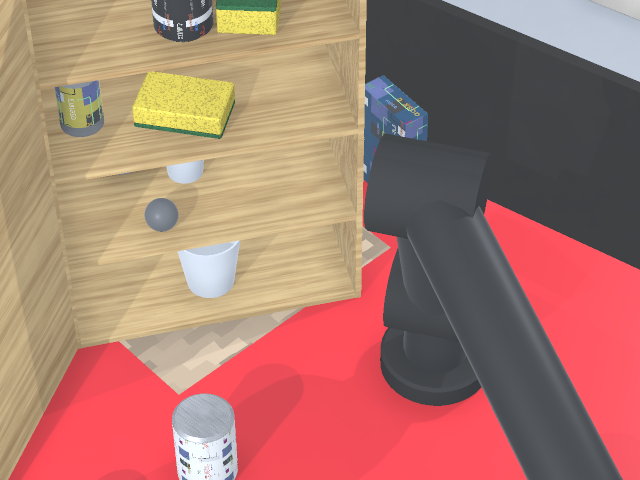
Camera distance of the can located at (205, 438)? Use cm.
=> 201
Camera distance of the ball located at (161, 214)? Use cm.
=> 215
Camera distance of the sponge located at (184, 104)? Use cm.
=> 208
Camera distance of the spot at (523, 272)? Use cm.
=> 234
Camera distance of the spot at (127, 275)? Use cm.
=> 233
